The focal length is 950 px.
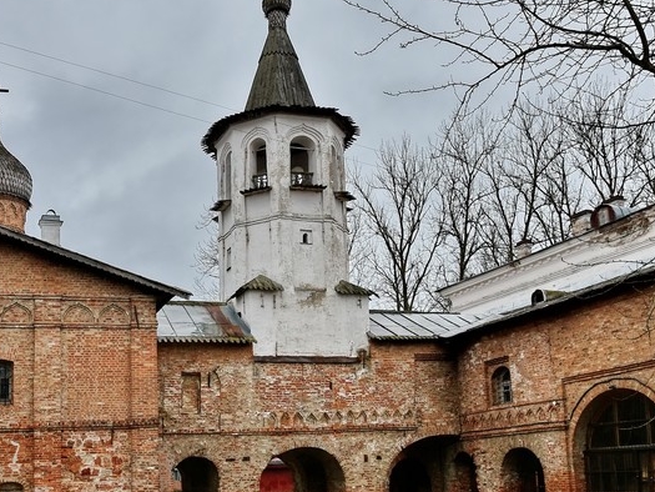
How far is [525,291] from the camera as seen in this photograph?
2621 cm

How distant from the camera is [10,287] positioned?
715 inches

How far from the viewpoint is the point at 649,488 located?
17.4 meters

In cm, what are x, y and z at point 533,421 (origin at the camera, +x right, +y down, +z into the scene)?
(427, 364, 1999)

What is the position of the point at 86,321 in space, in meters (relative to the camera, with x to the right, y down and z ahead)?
(-4.74, 1.49, 18.52)

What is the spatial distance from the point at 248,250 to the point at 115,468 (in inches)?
251

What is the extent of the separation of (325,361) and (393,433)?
2.33 m

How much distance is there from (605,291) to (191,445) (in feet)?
30.0

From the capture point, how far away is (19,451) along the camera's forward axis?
57.7 feet

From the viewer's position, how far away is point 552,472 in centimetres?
1922

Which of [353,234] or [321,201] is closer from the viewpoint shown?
[321,201]

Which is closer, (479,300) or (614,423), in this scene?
(614,423)

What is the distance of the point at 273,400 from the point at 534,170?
15782mm

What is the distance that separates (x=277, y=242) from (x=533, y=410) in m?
6.76

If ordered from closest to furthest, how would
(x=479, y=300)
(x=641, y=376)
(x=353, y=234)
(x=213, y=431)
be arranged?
(x=641, y=376), (x=213, y=431), (x=479, y=300), (x=353, y=234)

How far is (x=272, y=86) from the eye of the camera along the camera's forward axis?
75.7 feet

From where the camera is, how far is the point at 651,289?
16461 millimetres

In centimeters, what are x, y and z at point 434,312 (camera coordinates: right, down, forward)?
(287, 178, 2560)

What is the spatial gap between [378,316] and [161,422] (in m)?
6.93

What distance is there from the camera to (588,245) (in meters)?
24.0

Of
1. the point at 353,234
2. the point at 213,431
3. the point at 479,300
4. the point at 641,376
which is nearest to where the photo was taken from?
the point at 641,376

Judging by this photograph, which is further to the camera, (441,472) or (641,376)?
(441,472)

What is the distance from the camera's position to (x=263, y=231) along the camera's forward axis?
22282mm
